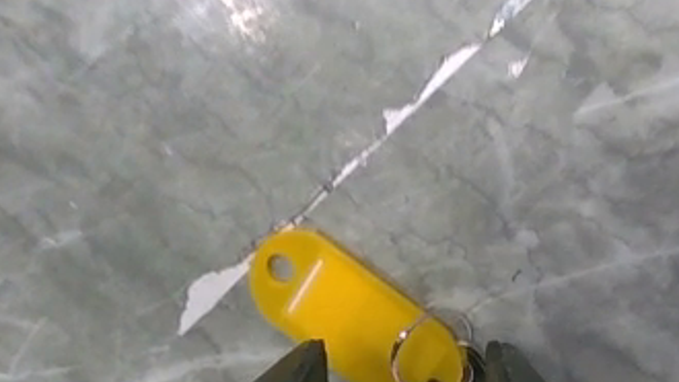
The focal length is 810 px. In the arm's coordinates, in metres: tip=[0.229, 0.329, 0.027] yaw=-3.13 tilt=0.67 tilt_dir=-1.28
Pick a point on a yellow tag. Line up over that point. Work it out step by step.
Yellow tag: pixel (313, 290)
Where the gripper would land: (412, 346)
Error right in the picture ≈ -0.021 m
Error up in the picture ≈ 0.009 m
Picture right, in the arm's axes = (cos(yaw), sin(yaw)) = (cos(-3.13), sin(-3.13)) = (-1.000, -0.012)
Picture up, in the arm's axes = (-sin(yaw), cos(yaw)) = (0.012, -1.000)
Move = error right × picture right + error up × picture up = -0.021 × (-1.000, -0.012) + 0.009 × (0.012, -1.000) = (0.021, -0.009) m
Goal = tip + move = (0.229, 0.329) + (0.021, -0.009) = (0.250, 0.320) m
Length of the move = √(0.021² + (-0.009)²) = 0.023 m
Already lined up (within 0.02 m)? 0.023 ≥ 0.02, so no
